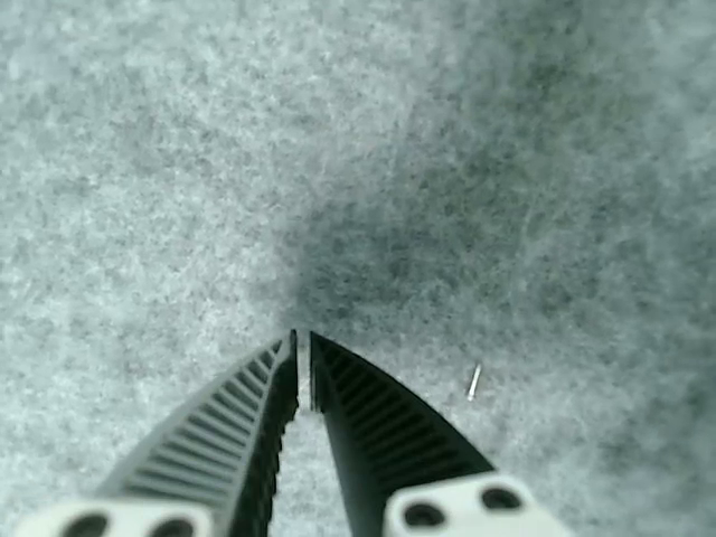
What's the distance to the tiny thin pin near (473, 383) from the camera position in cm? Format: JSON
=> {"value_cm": 11.8}
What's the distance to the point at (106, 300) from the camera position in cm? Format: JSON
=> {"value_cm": 11.5}
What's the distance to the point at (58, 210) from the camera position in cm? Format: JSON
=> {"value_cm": 11.1}
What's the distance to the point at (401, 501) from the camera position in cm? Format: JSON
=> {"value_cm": 6.8}
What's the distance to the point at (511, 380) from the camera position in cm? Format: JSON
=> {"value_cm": 11.8}
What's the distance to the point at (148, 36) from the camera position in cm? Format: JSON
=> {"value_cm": 10.0}
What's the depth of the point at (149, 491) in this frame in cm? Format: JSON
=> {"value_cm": 7.5}
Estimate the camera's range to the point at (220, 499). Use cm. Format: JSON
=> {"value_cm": 7.5}
